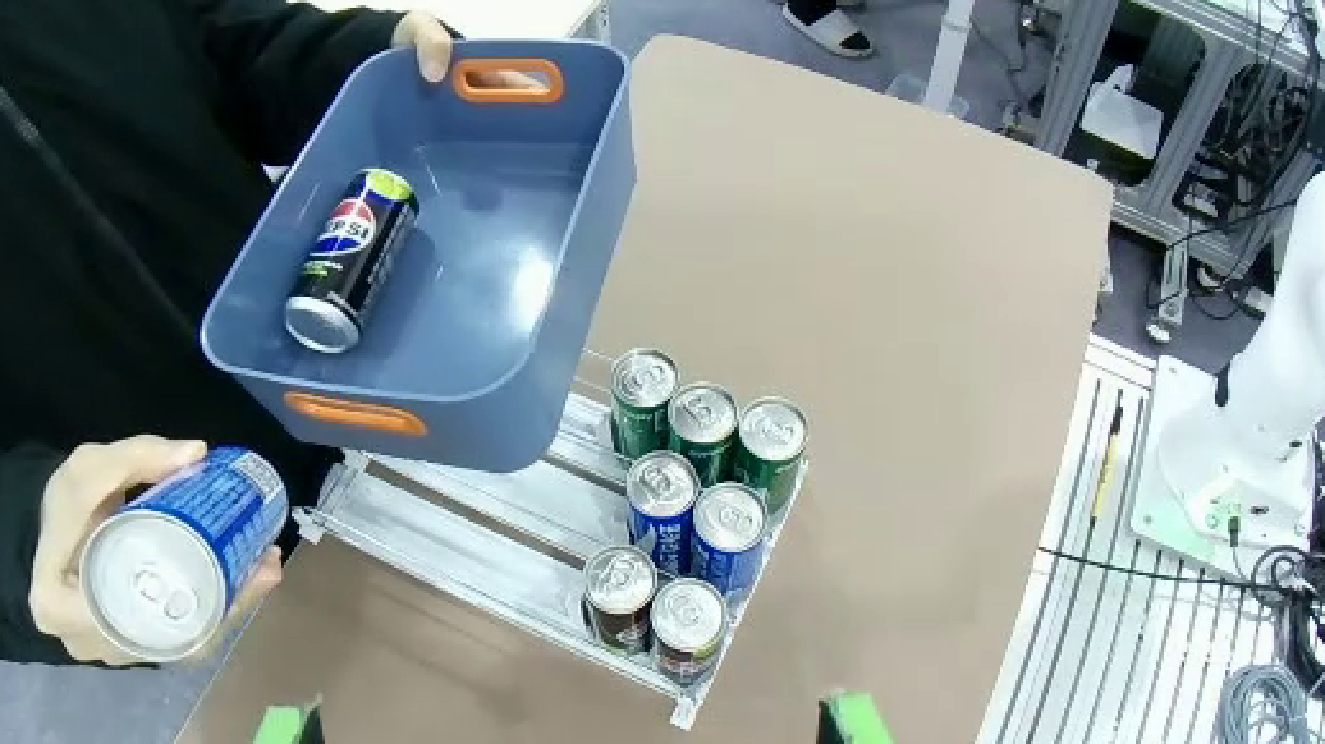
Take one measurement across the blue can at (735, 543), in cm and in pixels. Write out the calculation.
Real span ~ 4.7 cm
Edges: (695, 541), (763, 546)
Span in pixels = sqrt((763 - 695)**2 + (546 - 541)**2) = 68 px
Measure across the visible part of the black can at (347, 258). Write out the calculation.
Real span ~ 5.2 cm
Edges: (315, 243), (387, 277)
Span in pixels = sqrt((387 - 315)**2 + (277 - 243)**2) = 80 px
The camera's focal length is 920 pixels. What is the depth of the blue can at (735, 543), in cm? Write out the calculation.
Distance = focal length * real span / span in pixels = 920 * 4.7 / 68 = 63.6 cm
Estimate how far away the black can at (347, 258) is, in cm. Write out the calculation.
Distance = focal length * real span / span in pixels = 920 * 5.2 / 80 = 59.8 cm
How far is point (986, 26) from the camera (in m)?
2.42
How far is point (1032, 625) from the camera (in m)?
0.83
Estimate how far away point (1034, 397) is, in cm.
80.5
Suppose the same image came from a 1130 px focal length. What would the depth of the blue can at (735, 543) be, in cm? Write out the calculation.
Distance = focal length * real span / span in pixels = 1130 * 4.7 / 68 = 78.1 cm
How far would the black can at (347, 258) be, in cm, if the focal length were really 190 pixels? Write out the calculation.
Distance = focal length * real span / span in pixels = 190 * 5.2 / 80 = 12.3 cm
